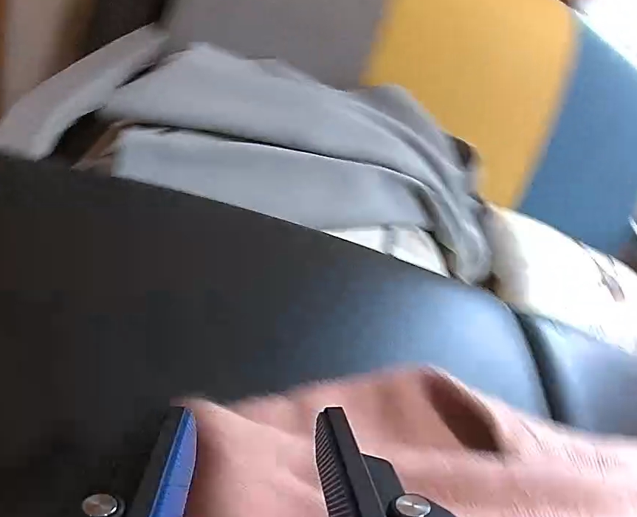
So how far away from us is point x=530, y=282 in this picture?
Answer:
672 mm.
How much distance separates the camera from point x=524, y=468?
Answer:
194 mm.
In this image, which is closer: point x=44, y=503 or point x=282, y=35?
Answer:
Point x=44, y=503.
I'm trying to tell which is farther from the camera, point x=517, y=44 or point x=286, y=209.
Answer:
Point x=517, y=44.
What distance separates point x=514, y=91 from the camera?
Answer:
780 mm.
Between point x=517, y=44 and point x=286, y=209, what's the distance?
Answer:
591 mm.
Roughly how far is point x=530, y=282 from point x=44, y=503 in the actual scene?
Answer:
699 mm.
